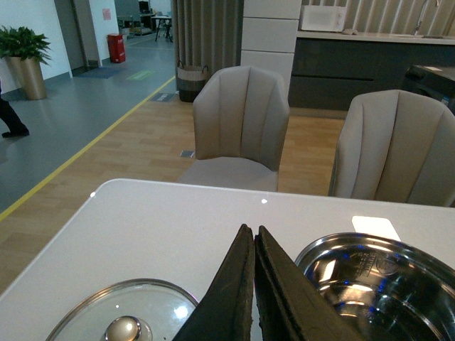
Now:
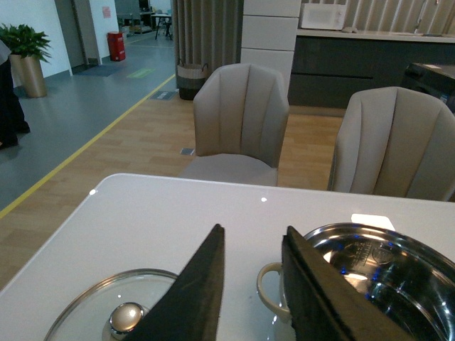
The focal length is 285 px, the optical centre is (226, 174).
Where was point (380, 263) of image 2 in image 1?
[385, 274]
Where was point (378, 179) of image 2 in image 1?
[380, 183]
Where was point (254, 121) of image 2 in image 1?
[254, 123]
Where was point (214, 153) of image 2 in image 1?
[214, 156]
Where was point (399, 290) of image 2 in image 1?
[405, 303]
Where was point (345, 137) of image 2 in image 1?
[347, 140]
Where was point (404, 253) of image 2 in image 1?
[411, 265]
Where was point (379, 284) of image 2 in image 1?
[384, 296]
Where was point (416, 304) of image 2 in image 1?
[423, 318]
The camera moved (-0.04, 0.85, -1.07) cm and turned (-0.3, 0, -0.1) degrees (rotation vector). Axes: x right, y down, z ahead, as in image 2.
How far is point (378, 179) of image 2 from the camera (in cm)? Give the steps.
Same point in image 1: (380, 183)
Lens distortion: small
Without the rotation = (380, 183) rotated by (0.3, 0, 0.1) degrees = (380, 182)
Disparity in y = 182 - 179 = 3 px, too small to triangulate
Depth ~ 109.3 cm
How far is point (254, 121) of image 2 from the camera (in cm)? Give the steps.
Same point in image 1: (254, 123)
Lens distortion: small
Without the rotation = (254, 123) rotated by (0.3, 0, 0.1) degrees = (254, 122)
Disparity in y = 122 - 121 = 1 px, too small to triangulate
Depth ~ 133.8 cm
